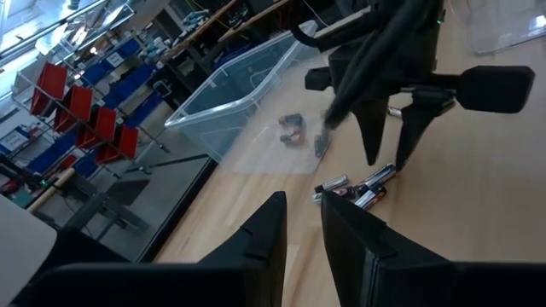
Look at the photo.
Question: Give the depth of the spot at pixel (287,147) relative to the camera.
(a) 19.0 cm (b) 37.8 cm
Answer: (b)

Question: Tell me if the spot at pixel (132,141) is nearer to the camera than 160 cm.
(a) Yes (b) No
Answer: (b)

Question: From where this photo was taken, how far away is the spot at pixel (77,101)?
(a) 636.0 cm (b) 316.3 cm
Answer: (b)

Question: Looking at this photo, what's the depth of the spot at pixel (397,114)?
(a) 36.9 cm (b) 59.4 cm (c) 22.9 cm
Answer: (a)

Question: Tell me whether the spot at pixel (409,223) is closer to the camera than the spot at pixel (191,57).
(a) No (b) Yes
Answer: (b)

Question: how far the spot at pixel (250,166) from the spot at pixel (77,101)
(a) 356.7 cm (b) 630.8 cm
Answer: (a)

